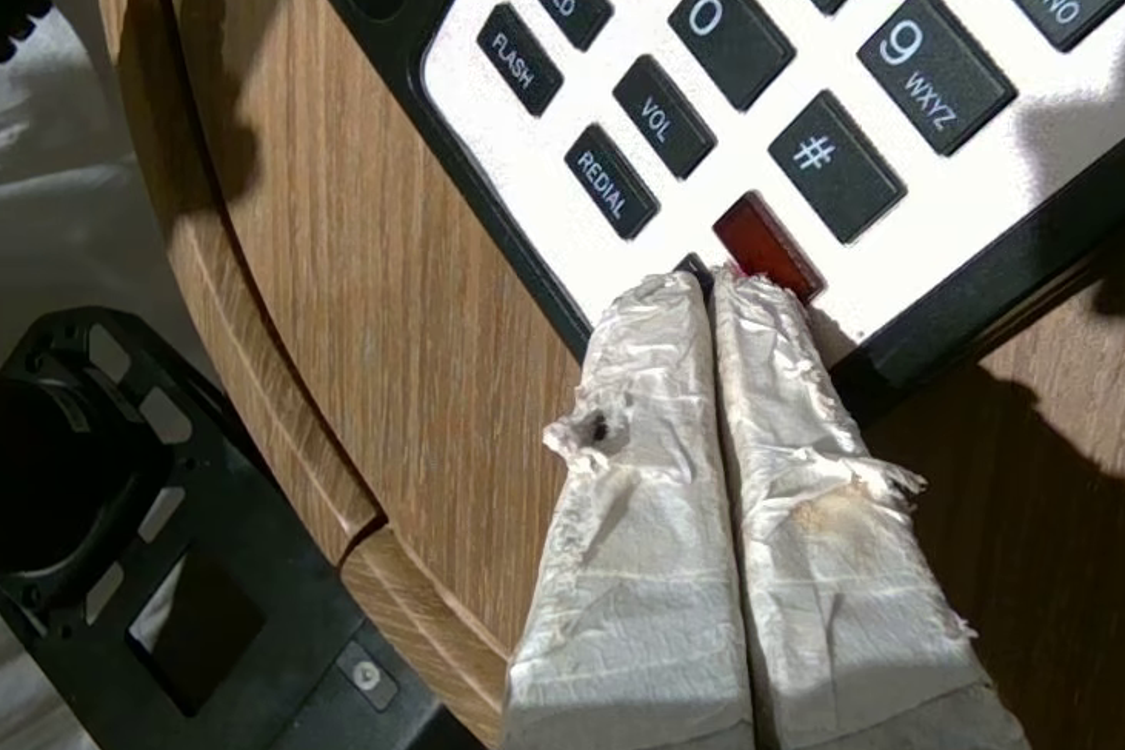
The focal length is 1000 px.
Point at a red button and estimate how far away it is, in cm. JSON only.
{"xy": [748, 231], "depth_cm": 13.6}
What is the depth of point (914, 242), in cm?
12.3
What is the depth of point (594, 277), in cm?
15.3
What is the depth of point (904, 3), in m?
0.118
